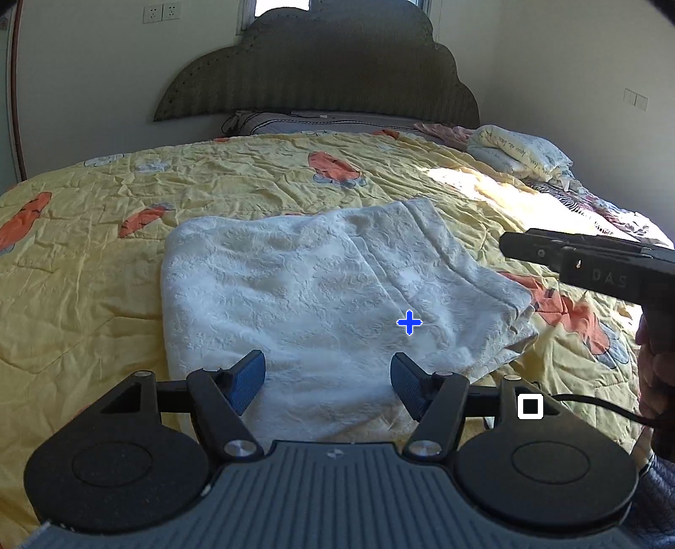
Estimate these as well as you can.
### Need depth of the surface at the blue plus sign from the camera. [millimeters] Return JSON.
{"value_mm": 218}

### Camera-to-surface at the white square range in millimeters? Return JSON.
{"value_mm": 73}

